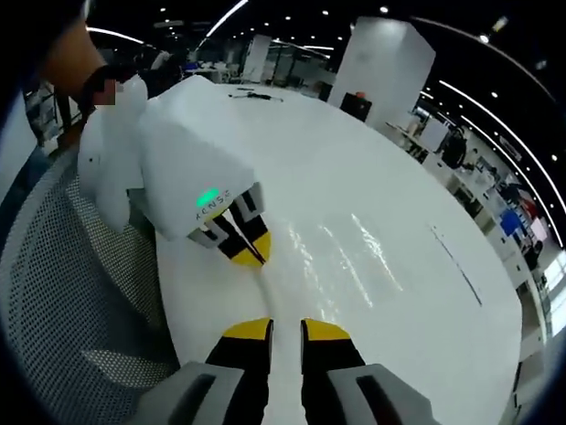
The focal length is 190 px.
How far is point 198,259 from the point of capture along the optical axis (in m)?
0.212

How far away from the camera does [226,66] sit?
3.347m

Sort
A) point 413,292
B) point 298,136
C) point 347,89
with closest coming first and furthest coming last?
point 413,292, point 298,136, point 347,89

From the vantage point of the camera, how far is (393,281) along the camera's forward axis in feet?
0.845

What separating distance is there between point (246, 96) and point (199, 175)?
42.91 inches

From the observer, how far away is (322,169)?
0.456 m

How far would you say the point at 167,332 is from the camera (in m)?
0.140

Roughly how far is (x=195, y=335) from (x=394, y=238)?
36.9 centimetres

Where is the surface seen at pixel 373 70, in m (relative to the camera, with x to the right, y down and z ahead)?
(1.068, -1.730, 1.668)

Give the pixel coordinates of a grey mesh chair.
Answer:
(73, 293)

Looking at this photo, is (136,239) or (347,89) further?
(347,89)

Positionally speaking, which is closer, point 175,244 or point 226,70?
point 175,244

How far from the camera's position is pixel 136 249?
0.183 m

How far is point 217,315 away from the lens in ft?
0.559

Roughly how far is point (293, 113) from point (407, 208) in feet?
2.139

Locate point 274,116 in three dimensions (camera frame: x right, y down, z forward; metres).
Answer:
(-0.034, -0.387, 0.710)

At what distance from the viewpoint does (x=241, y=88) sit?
1.153 meters

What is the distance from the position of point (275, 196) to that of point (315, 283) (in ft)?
0.542
